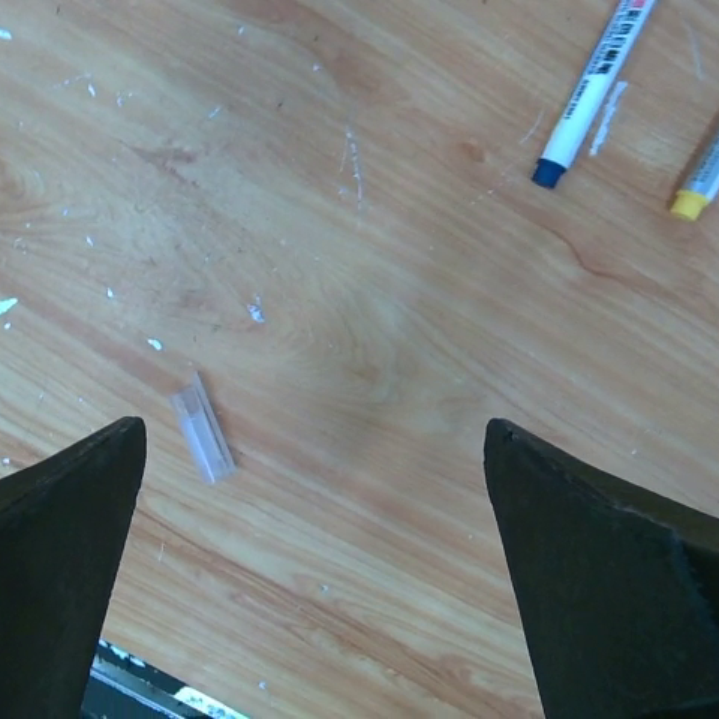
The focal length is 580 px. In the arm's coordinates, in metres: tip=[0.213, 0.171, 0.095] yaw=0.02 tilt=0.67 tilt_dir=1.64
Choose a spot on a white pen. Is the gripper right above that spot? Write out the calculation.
White pen: pixel (626, 23)
Going straight down, the gripper lands at: (310, 363)
Gap right in the picture ≈ 0.105 m
Gap up in the picture ≈ 0.119 m
Picture right, in the arm's axes = (cos(yaw), sin(yaw)) = (cos(0.02), sin(0.02)) = (1.000, 0.020)
Picture up, in the arm's axes = (-sin(yaw), cos(yaw)) = (-0.020, 1.000)
Move = gap right × picture right + gap up × picture up = 0.105 × (1.000, 0.020) + 0.119 × (-0.020, 1.000) = (0.103, 0.121) m
Target = tip + move = (0.213, 0.171) + (0.103, 0.121) = (0.316, 0.292) m
Length of the move = √(0.103² + 0.121²) = 0.159 m
Lined up (within 0.02 m)? 0.159 ≥ 0.02, so no
